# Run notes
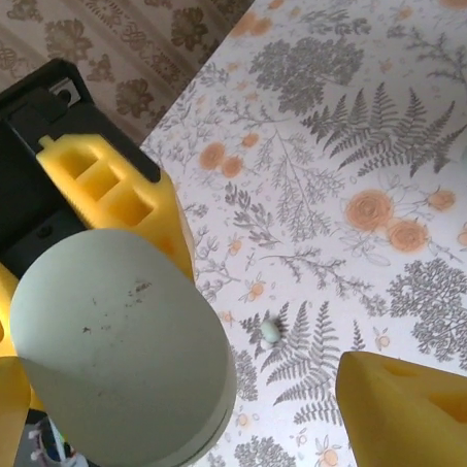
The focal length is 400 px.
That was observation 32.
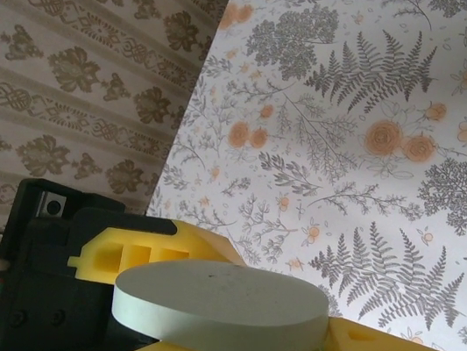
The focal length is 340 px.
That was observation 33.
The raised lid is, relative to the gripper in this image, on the left.
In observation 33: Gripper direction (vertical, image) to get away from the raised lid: down.
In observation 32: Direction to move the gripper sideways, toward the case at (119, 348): left.
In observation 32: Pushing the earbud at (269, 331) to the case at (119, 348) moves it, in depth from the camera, closer
